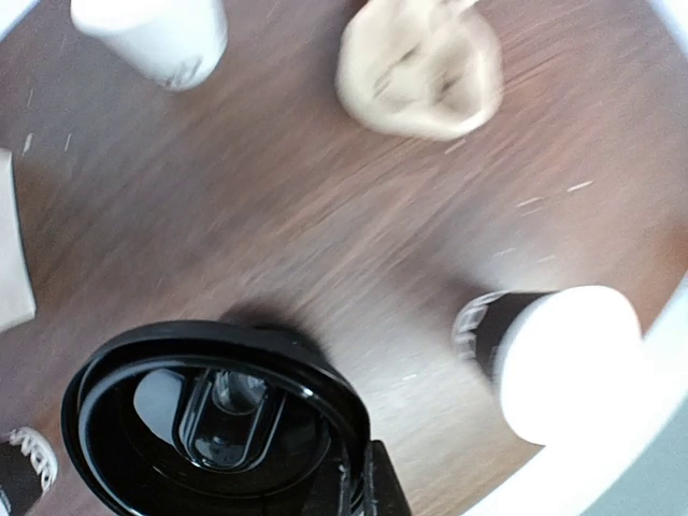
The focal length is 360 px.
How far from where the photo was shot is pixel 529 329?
0.166m

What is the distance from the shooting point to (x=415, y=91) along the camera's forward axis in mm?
264

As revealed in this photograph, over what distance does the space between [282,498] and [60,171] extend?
0.313m

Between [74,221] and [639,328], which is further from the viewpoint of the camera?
[639,328]

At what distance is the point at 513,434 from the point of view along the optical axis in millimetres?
285

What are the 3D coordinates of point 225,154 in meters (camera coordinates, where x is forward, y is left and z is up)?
(0.254, 0.097, 0.087)

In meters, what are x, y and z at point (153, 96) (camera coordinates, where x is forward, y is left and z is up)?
(0.245, 0.166, 0.143)

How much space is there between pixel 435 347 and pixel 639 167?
0.300m

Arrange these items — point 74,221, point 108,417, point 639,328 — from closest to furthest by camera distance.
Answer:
point 108,417, point 74,221, point 639,328

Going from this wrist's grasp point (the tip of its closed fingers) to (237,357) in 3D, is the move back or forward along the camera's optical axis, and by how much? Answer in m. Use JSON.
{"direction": "back", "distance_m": 0.021}

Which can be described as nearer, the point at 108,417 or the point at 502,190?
the point at 108,417

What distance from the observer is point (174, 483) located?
96 mm

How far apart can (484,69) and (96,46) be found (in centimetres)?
34.4

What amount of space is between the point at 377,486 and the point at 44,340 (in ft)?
1.078

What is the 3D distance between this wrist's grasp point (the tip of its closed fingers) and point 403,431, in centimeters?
20.1

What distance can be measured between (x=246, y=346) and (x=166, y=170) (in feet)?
0.767

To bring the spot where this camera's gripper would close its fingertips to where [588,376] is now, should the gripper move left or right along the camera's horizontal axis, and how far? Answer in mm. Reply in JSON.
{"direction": "right", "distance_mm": 133}

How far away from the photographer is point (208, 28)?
0.675 ft

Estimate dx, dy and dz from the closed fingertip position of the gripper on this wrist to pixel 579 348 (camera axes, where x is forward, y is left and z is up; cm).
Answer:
(7.6, -12.3, 0.9)

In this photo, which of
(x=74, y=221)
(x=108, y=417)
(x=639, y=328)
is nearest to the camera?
(x=108, y=417)

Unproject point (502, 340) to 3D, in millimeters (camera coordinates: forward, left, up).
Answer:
(171, -76, -36)

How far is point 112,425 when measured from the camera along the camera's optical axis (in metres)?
0.084

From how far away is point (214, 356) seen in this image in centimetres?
7.2

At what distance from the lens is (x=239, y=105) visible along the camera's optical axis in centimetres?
25.4

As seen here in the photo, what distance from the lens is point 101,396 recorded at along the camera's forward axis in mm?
69

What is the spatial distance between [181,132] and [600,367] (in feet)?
1.091
